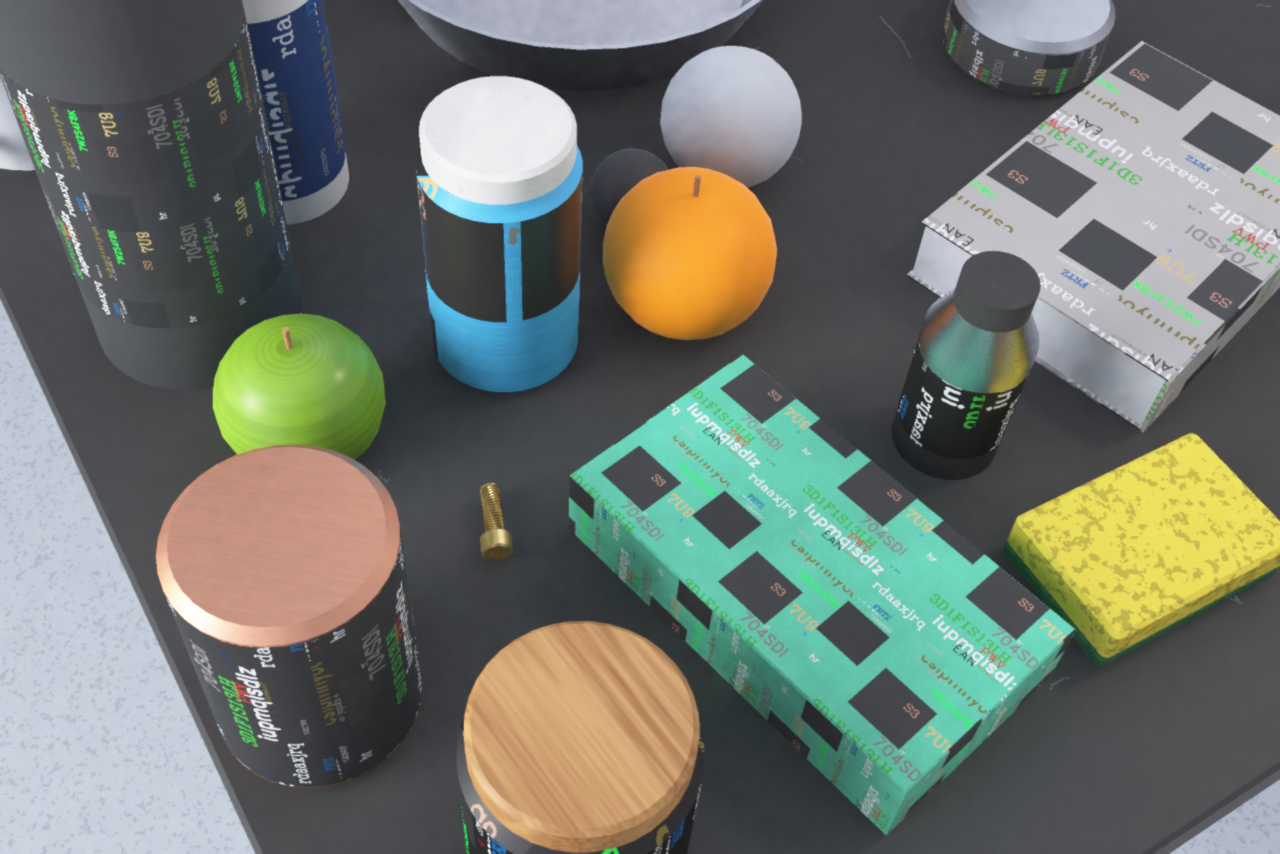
| grip width for the jar seen at column 501, row 231 | 6.1 centimetres |
| the jar seen at column 501, row 231 maximum length | 13.2 centimetres |
| larger camera distance the sponge seen at column 1146, row 547 or the can seen at column 1028, row 42 | the can |
| distance from the jar seen at column 501, row 231 to the sponge seen at column 1146, row 547 | 27.6 centimetres |
